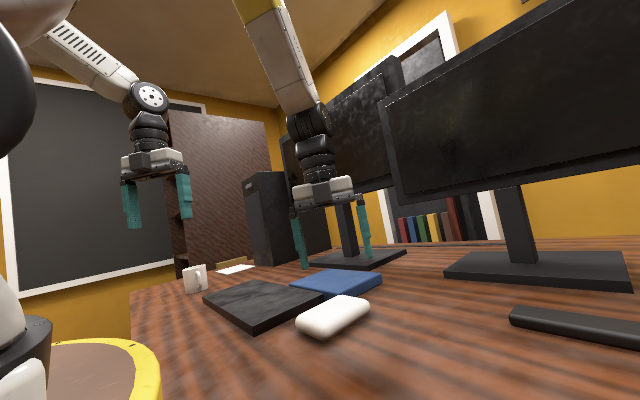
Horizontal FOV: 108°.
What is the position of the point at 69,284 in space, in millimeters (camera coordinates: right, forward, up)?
(-2077, 1941, -701)

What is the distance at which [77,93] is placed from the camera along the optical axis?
2189 millimetres

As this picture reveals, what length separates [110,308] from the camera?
211.1cm

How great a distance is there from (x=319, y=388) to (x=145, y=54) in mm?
2967

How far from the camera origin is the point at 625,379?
0.716 ft

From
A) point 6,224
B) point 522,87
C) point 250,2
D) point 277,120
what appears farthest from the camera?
point 277,120

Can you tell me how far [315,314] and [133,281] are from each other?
2607mm

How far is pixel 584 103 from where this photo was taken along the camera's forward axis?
420mm

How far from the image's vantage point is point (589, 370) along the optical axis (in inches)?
9.26

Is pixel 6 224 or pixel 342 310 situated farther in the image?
pixel 6 224

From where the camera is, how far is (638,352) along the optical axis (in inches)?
9.68

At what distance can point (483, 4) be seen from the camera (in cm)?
155.5

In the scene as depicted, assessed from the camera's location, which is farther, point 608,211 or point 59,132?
point 59,132

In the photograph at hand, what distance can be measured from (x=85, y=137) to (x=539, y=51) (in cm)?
313.1

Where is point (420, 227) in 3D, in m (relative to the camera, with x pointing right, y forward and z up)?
(0.795, 1.851, -0.218)

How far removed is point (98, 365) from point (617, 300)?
654 millimetres

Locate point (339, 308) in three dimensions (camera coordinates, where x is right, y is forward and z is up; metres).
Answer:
(0.036, 0.429, -0.199)

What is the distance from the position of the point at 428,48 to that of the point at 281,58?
6.053 feet

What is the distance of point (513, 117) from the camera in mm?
495

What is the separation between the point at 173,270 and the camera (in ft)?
8.053

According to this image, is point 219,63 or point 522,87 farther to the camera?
point 219,63

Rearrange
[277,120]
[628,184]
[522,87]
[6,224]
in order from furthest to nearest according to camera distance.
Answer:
[277,120] > [6,224] > [628,184] > [522,87]

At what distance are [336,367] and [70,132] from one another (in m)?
3.019
